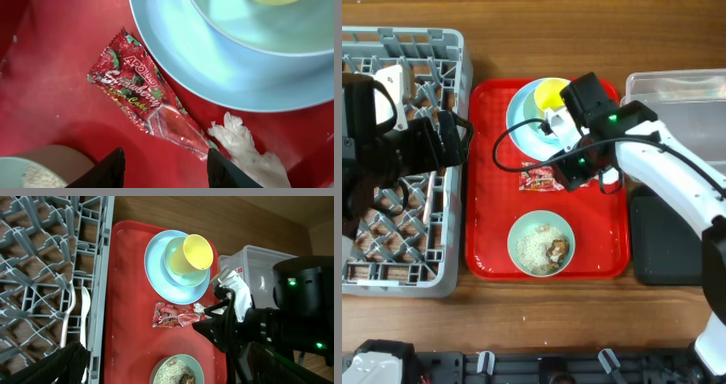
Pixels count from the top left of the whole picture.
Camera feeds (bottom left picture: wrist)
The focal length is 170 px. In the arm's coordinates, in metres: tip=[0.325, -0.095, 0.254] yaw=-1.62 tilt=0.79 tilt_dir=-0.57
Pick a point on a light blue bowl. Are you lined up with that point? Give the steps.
Light blue bowl: at (196, 278)
Going straight down, the gripper lands at: (105, 333)
Offset right in the image ~ 0.190 m
Offset up in the image ~ 0.125 m
Image right, in the arm's axes = (cos(yaw), sin(yaw)) = (cos(-1.62), sin(-1.62)) = (-0.049, -0.999)
Image up, in the arm's axes = (-sin(yaw), cos(yaw)) = (0.999, -0.049)
Move = offset right * image right + offset up * image up = 0.190 * (-0.049, -0.999) + 0.125 * (0.999, -0.049) = (0.116, -0.196) m
Goal = tip + move = (0.325, -0.095) + (0.116, -0.196) = (0.441, -0.291) m
Distance to move = sqrt(0.116**2 + (-0.196)**2) = 0.228 m
Lined up (within 0.02 m)? 0.228 >= 0.02, so no
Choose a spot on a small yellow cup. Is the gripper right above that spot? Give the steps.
Small yellow cup: at (198, 252)
Going straight down, the gripper lands at: (105, 333)
Offset right in the image ~ 0.159 m
Offset up in the image ~ 0.164 m
Image right, in the arm's axes = (cos(yaw), sin(yaw)) = (cos(-1.62), sin(-1.62)) = (-0.049, -0.999)
Image up, in the arm's axes = (-sin(yaw), cos(yaw)) = (0.999, -0.049)
Move = offset right * image right + offset up * image up = 0.159 * (-0.049, -0.999) + 0.164 * (0.999, -0.049) = (0.156, -0.167) m
Goal = tip + move = (0.325, -0.095) + (0.156, -0.167) = (0.481, -0.262) m
Distance to move = sqrt(0.156**2 + (-0.167)**2) = 0.229 m
Lined up (within 0.02 m)? 0.229 >= 0.02, so no
